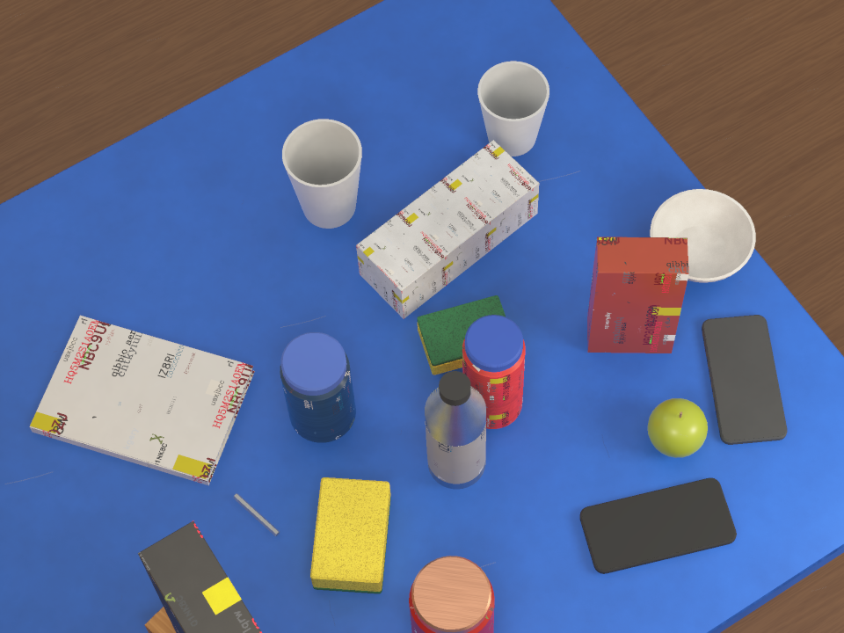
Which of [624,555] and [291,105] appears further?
[291,105]

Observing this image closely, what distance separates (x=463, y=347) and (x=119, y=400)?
0.377 meters

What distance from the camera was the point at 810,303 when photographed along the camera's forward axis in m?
2.756

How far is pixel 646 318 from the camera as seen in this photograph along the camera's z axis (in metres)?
1.884

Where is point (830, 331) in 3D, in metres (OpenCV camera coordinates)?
(0.599, 0.021, 2.735)

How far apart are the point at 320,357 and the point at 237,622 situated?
38.9 centimetres

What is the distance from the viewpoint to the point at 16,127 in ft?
9.611

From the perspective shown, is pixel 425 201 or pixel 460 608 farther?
pixel 425 201

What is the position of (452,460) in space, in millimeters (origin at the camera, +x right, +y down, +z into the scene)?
(30, 141, 1824)

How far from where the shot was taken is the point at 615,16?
2995 millimetres

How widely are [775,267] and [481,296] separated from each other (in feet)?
3.020

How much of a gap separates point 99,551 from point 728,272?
713mm

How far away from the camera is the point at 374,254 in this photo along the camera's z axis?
1942 millimetres

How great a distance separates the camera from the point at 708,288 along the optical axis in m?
1.989

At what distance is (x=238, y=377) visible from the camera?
6.367 ft

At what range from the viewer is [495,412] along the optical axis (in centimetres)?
187.9
